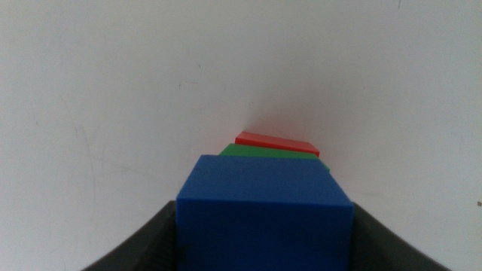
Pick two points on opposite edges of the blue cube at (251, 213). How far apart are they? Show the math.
True span ≈ 5.1 cm
Edges: (176, 213), (352, 213)
Apparent span = 352 - 176 = 176 px
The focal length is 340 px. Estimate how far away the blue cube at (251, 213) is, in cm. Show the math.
Distance = focal length × true span / apparent span = 340 × 5.1 / 176 = 9.9 cm
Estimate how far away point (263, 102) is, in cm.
24.5
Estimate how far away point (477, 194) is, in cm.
24.1
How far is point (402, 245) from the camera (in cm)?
8.6
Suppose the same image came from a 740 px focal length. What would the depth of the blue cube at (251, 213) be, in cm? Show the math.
Distance = focal length × true span / apparent span = 740 × 5.1 / 176 = 21.4 cm
